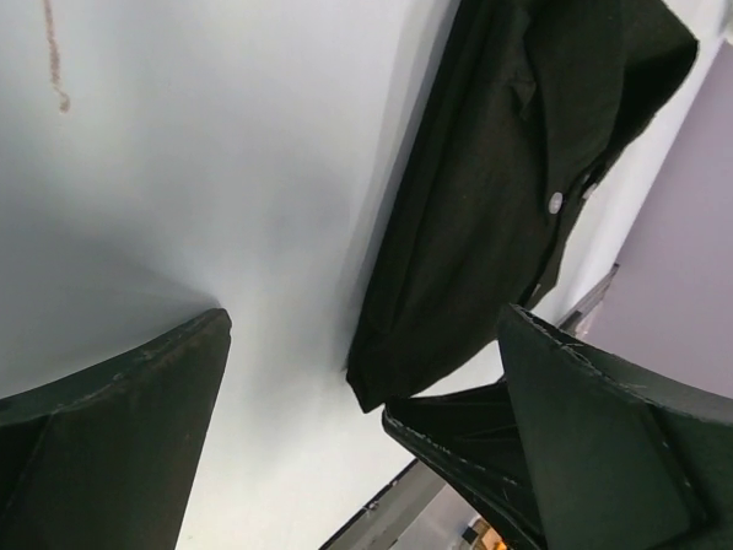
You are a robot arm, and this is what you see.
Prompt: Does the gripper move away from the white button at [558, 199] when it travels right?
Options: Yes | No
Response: No

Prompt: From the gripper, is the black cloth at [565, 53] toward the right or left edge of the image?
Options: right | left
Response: right

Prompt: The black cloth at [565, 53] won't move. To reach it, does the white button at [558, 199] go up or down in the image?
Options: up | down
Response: up

